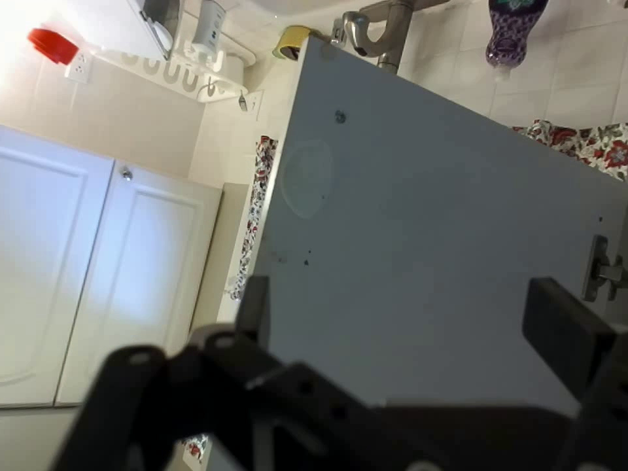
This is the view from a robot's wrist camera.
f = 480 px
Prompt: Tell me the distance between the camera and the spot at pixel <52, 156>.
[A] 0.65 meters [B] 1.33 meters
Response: B

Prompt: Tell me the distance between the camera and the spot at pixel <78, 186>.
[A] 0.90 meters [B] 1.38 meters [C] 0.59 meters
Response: B

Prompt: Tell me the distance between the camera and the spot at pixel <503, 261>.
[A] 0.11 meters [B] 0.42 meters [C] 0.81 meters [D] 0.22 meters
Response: B

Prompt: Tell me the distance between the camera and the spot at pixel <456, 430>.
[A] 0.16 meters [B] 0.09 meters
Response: B

